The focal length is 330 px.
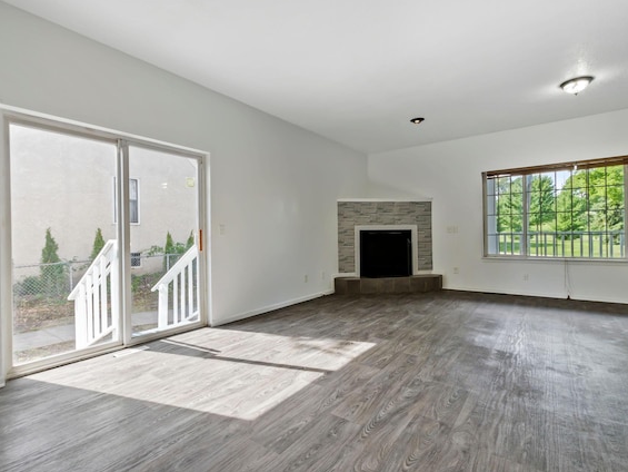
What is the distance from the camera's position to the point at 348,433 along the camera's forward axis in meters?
1.73

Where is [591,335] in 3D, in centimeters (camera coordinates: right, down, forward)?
(276, 99, 338)

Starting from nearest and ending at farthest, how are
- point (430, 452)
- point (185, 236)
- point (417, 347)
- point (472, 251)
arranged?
point (430, 452), point (417, 347), point (185, 236), point (472, 251)

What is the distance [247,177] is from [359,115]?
181 centimetres

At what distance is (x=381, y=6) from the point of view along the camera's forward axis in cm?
236

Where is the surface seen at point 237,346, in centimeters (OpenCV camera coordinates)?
(-72, 104, 303)

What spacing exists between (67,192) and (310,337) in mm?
2560

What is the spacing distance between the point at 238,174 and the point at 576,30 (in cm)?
346

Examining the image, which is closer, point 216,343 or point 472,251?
point 216,343

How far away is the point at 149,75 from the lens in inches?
122

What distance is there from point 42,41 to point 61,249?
1.62 metres

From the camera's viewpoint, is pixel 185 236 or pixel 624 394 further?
pixel 185 236

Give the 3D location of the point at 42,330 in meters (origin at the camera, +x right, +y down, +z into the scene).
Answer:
(-2.19, 0.76, 2.54)

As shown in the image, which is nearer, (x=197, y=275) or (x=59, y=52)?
(x=59, y=52)

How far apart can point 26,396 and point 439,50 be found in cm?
415

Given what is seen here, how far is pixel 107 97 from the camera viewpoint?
2784 millimetres

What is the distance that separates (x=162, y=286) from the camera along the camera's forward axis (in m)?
3.41

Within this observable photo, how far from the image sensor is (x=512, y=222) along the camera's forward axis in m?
5.67

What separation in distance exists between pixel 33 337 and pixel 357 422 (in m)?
2.55

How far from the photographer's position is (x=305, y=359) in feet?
8.95

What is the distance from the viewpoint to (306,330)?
11.7 ft

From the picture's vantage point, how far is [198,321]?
3.67 meters

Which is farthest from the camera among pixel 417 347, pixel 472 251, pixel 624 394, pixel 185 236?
pixel 472 251
